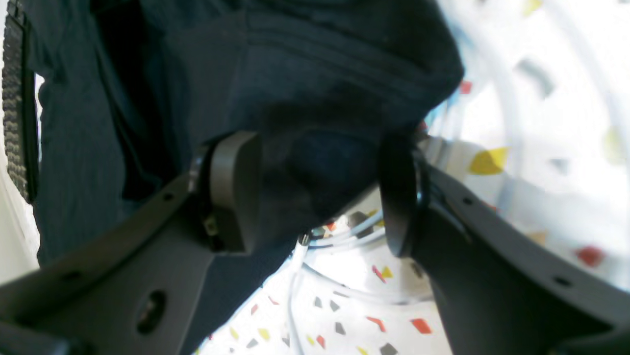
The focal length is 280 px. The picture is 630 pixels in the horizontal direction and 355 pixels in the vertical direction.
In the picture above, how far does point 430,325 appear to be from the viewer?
129mm

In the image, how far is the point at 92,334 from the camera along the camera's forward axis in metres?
0.051

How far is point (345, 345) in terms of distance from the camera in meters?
0.160

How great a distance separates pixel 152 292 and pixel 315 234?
0.100m

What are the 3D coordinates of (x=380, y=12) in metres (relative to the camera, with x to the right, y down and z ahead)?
(0.023, -0.058, 0.099)

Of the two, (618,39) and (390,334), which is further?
(390,334)

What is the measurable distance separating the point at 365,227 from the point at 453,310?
0.066m

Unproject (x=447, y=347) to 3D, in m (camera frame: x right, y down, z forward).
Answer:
(0.061, 0.078, 0.126)

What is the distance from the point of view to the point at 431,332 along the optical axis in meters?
0.129

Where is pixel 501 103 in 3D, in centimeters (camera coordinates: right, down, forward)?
(6.6, -2.6, 9.9)

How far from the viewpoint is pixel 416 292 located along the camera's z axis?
0.130m

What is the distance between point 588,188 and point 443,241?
2.33 inches

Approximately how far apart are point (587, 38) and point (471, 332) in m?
0.093

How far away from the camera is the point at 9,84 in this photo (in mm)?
428

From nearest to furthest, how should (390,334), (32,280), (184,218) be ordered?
1. (32,280)
2. (184,218)
3. (390,334)

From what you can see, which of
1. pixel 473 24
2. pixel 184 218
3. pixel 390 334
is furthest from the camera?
pixel 390 334

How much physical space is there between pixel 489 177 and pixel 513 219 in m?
0.018

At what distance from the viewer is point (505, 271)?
0.056 metres

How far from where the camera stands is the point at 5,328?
0.041 metres

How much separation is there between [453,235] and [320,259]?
0.101 meters

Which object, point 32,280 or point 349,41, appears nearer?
point 32,280

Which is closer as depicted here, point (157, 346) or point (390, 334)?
point (157, 346)

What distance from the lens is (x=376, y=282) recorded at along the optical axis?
14.2cm
